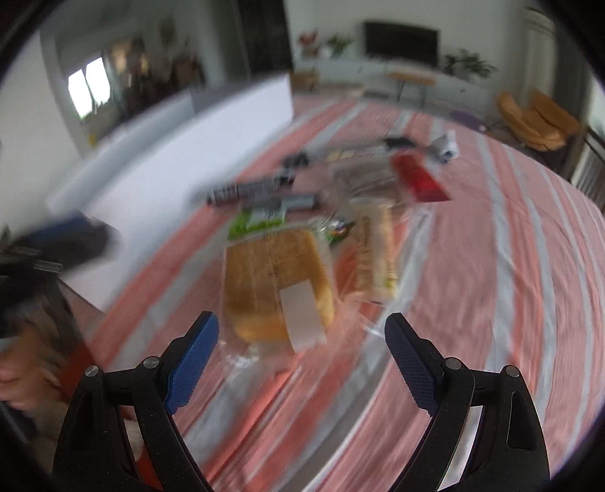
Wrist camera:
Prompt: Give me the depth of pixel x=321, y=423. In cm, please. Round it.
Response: about 13 cm

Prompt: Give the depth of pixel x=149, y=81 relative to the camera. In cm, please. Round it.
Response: about 254 cm

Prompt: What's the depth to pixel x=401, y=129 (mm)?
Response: about 365 mm

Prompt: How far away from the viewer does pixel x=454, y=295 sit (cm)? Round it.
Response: about 17 cm

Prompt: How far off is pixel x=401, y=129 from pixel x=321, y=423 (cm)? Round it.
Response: about 45 cm

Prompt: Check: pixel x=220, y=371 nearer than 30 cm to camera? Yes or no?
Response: yes

